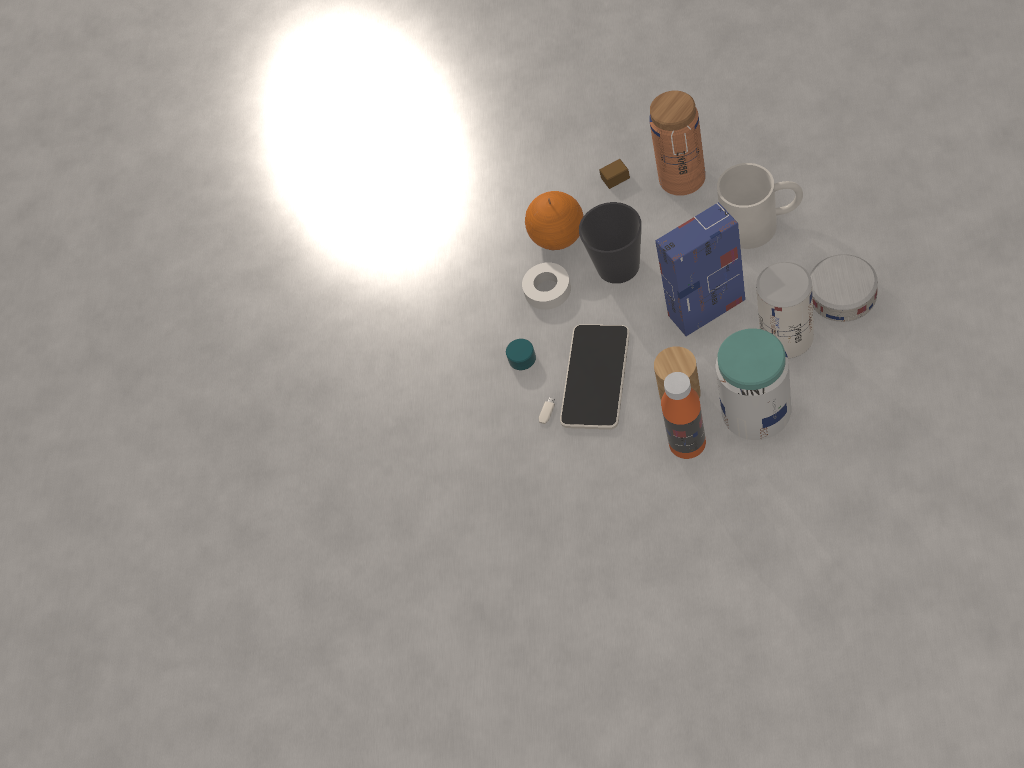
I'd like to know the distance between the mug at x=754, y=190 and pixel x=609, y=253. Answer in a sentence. From the mug at x=754, y=190 to pixel x=609, y=253 it is 23 cm.
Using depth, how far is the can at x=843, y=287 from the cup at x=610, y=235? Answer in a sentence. The straight-line distance between the can at x=843, y=287 and the cup at x=610, y=235 is 32 cm.
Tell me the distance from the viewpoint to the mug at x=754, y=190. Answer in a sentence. The mug at x=754, y=190 lies at roughly 200 cm from the camera.
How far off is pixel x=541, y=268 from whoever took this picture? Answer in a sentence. From the lens, pixel x=541, y=268 is about 202 cm away.
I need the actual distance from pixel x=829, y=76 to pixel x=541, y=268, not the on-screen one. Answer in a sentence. The 3D distance between pixel x=829, y=76 and pixel x=541, y=268 comes to 50 cm.
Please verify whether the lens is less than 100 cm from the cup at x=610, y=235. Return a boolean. False
